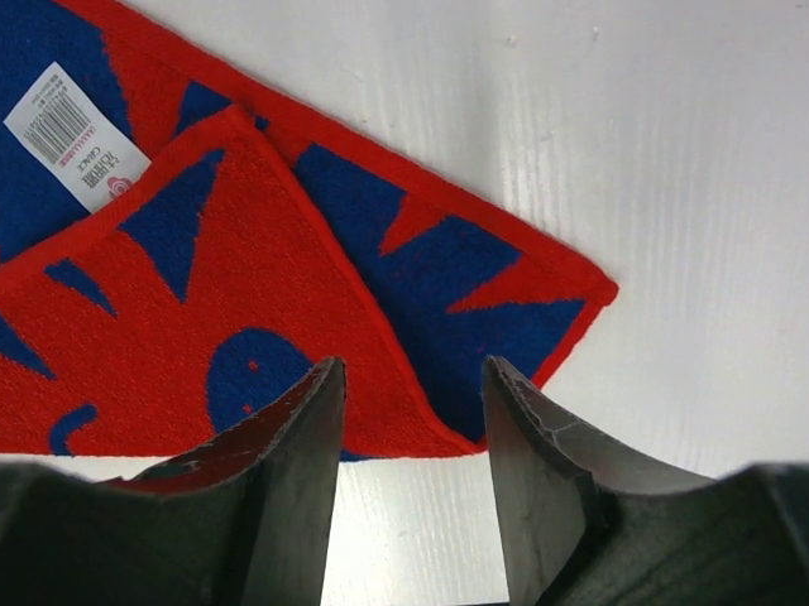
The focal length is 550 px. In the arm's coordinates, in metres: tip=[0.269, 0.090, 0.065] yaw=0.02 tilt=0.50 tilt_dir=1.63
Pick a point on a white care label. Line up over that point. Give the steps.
White care label: at (57, 125)
Spot straight below the gripper: (416, 292)
Offset right in the picture: about -0.120 m
Offset up in the picture: about 0.059 m
Picture right, in the arm's axes = (cos(yaw), sin(yaw)) = (cos(0.02), sin(0.02)) = (1.000, 0.020)
Picture up, in the arm's axes = (-sin(yaw), cos(yaw)) = (-0.020, 1.000)
Move = offset right * picture right + offset up * picture up = -0.120 * (1.000, 0.020) + 0.059 * (-0.020, 1.000) = (-0.121, 0.057) m
New position = tip + move = (0.269, 0.090) + (-0.121, 0.057) = (0.148, 0.147) m
Distance to move = sqrt((-0.121)^2 + 0.057^2) = 0.134 m
Lined up to begin with (within 0.02 m)? 0.134 >= 0.02, so no
